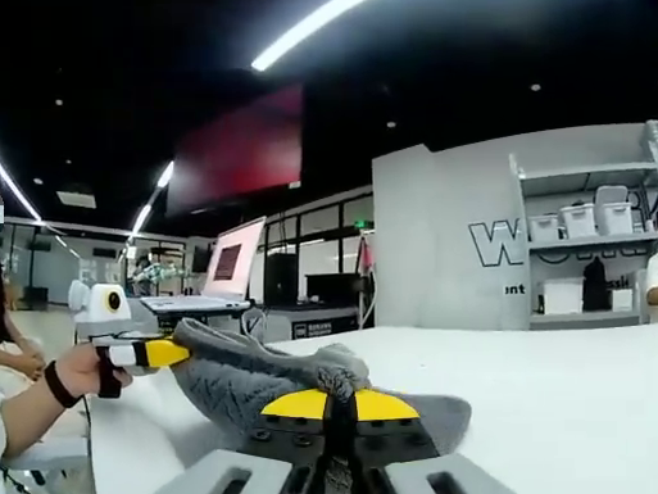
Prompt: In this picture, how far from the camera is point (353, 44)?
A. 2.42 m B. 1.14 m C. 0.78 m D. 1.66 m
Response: D. 1.66 m

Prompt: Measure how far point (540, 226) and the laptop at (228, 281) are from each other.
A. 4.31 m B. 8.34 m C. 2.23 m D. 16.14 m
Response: C. 2.23 m

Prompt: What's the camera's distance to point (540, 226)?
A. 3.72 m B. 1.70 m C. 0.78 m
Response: B. 1.70 m

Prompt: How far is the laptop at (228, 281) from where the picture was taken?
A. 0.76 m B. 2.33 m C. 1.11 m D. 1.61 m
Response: A. 0.76 m

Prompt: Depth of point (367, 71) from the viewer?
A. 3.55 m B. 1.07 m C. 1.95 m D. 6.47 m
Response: C. 1.95 m

